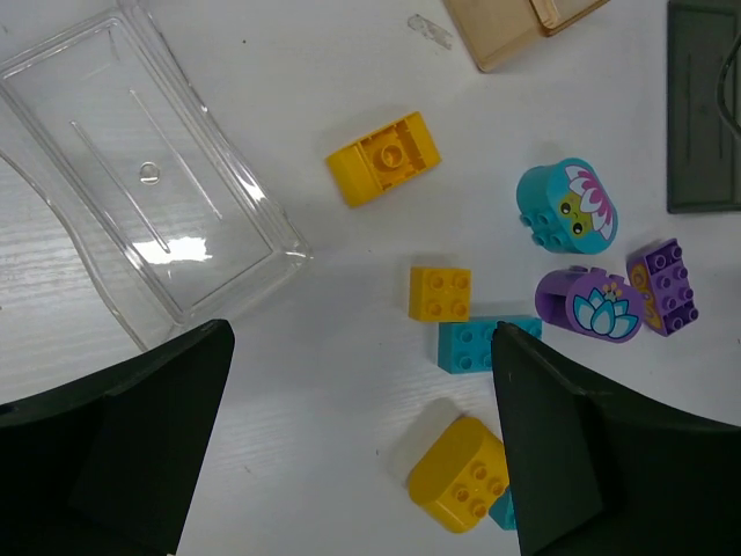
Does the purple lego @ 587,301 have to be shifted right or left in the frame to come in line with the gripper?
Left.
Is the gripper positioned right of where the teal oval lego @ 567,207 is? (Y/N)
N.
In relation to the yellow brick @ 459,480, is the purple lego @ 587,301 right or left in the image?
Right.
In the image, is the purple lego @ 587,301 up or down from the teal oval lego @ 567,207?
Down.
